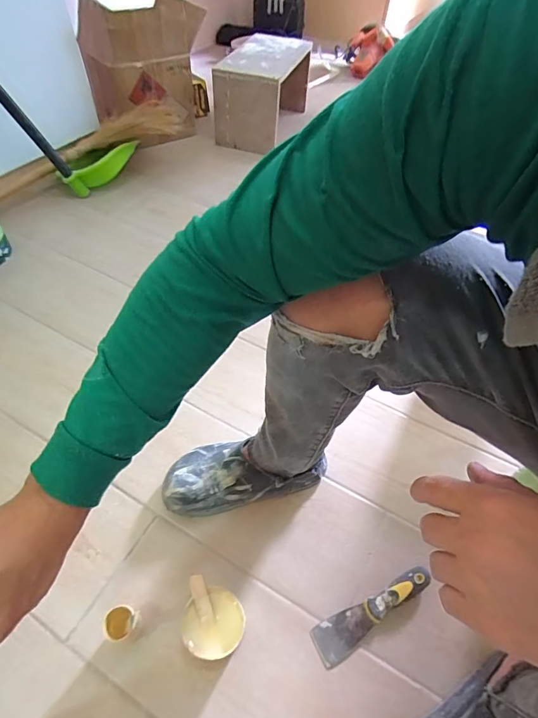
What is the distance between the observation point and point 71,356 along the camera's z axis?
82.5 centimetres

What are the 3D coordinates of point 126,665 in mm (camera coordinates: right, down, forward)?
(-190, 409, 533)

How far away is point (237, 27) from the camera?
1711mm

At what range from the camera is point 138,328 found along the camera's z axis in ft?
1.02

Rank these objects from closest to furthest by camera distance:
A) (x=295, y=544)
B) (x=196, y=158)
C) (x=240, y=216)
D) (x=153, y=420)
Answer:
(x=240, y=216) < (x=153, y=420) < (x=295, y=544) < (x=196, y=158)

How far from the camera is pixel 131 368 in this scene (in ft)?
1.02

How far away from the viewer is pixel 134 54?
103.6 centimetres

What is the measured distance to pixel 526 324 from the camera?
7.34 inches

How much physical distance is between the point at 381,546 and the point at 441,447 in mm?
218

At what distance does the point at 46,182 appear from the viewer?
109.3 centimetres

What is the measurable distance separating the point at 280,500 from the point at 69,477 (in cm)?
45.3

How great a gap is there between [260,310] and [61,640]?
1.784 feet

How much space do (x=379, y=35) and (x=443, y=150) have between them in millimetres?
1954

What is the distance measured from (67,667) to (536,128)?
2.372 feet

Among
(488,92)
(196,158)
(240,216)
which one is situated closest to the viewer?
(488,92)

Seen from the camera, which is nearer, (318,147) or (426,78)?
(426,78)

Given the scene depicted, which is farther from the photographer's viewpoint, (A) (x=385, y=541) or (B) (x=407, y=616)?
(A) (x=385, y=541)

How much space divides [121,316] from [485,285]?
0.29 metres

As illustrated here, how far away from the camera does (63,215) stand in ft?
3.51

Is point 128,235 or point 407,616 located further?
point 128,235

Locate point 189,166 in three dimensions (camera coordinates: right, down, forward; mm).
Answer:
(-249, -602, 1252)

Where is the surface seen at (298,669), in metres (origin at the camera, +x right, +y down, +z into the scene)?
(0.040, 0.419, 0.540)

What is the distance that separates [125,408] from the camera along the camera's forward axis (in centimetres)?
30.8
